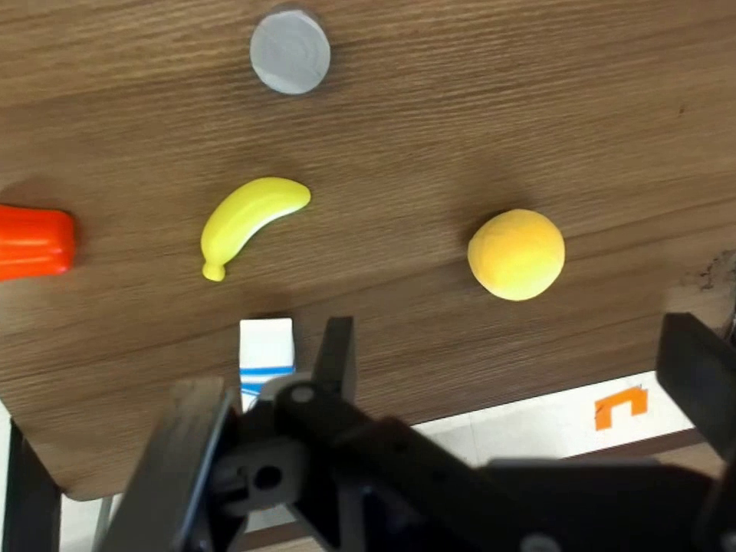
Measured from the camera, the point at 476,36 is 369 millimetres away.
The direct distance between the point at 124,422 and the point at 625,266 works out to 450 millimetres.
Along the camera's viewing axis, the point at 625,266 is 465 millimetres out.
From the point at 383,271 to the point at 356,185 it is 75 millimetres.
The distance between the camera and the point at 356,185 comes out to 412 millimetres.
